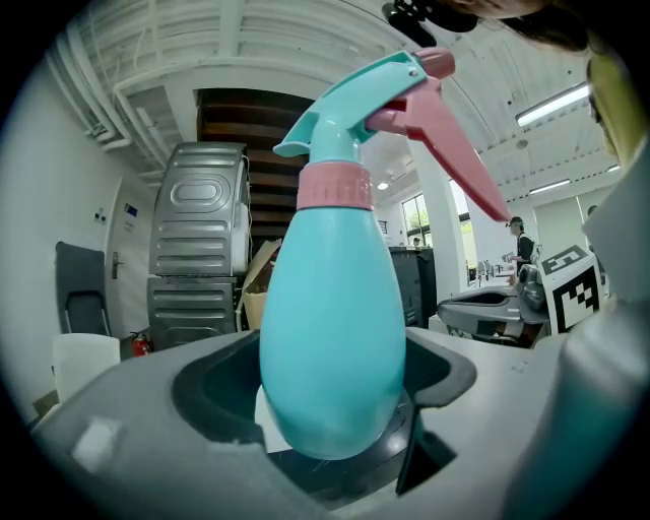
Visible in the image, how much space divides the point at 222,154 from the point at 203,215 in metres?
0.40

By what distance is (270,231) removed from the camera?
2.18 metres

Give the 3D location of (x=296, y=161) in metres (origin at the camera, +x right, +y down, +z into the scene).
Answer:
(-0.361, -1.100, 1.560)

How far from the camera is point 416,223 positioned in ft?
23.17

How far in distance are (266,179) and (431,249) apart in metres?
2.06

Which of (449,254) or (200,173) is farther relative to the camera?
(449,254)

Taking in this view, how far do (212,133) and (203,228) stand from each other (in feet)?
3.92

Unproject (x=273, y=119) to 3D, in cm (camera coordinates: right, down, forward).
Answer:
(-53.6, -138.3, 116.3)

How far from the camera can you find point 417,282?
1300mm

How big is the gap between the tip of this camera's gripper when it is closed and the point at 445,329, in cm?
100.5

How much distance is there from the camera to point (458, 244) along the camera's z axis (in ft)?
3.69

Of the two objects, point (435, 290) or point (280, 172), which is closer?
point (435, 290)

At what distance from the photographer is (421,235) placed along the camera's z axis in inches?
271.09

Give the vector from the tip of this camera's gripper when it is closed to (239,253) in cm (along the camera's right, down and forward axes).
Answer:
(-49.5, -8.1, 66.4)

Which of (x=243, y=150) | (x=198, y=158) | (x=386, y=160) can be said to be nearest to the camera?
(x=198, y=158)

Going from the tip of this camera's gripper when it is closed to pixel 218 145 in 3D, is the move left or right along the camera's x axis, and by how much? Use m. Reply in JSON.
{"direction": "left", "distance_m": 0.673}

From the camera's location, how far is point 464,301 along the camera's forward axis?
16.6 centimetres

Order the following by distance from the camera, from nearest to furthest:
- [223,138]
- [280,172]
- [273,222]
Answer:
[223,138], [280,172], [273,222]

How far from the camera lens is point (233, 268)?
2.390 feet

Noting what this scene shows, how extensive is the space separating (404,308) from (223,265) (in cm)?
132.6

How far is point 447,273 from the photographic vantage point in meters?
1.19

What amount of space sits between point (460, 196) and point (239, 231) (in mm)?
7863

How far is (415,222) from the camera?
7.12m

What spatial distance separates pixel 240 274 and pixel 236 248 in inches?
5.91

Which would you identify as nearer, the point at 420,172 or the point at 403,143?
the point at 420,172

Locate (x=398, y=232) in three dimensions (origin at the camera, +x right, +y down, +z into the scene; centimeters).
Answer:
(371.6, -138.5, 756.9)

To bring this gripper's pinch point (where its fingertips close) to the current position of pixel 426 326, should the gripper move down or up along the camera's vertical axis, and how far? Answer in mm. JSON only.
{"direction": "down", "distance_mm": 633}
